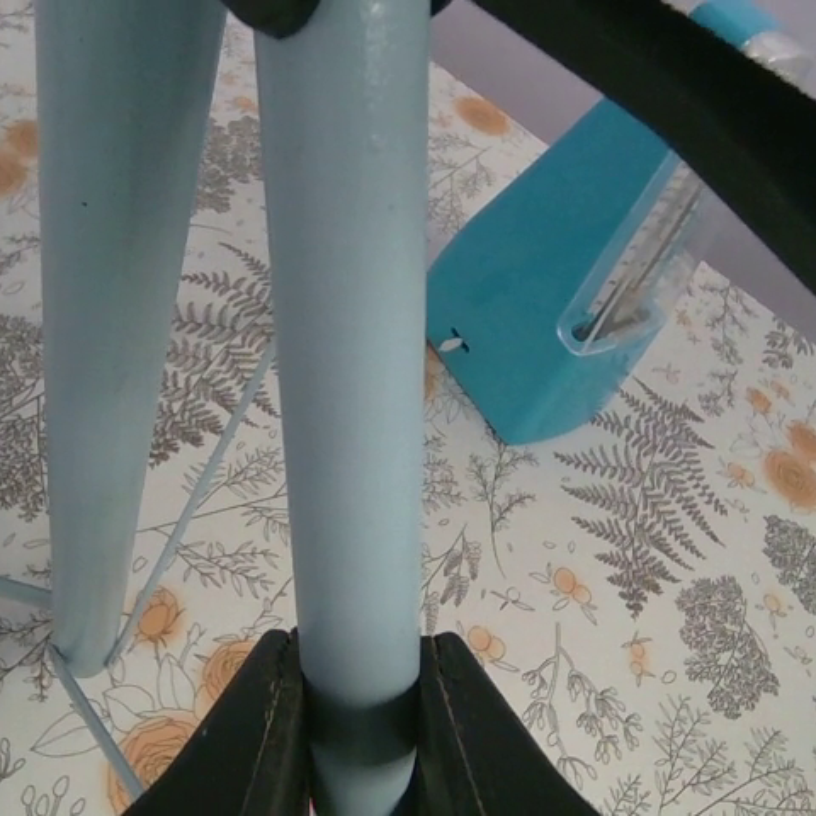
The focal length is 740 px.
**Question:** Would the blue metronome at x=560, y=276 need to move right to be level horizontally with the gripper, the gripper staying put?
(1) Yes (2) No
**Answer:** 2

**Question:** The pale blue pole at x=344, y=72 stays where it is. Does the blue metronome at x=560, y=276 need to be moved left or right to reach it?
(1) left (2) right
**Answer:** 1

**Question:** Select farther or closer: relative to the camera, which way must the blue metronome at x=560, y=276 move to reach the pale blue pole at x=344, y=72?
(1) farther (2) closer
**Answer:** 2

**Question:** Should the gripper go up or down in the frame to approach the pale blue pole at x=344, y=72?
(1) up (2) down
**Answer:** 1

